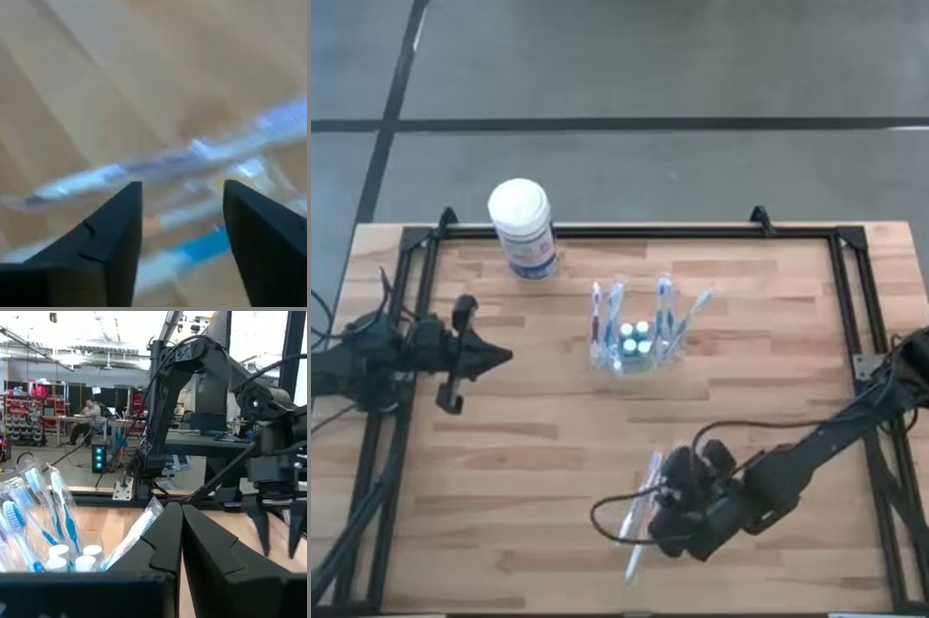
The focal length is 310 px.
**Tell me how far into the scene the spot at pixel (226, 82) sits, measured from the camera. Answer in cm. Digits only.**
19.5

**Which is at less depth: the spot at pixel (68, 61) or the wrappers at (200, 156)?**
wrappers at (200, 156)

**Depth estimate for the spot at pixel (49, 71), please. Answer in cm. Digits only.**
23.8

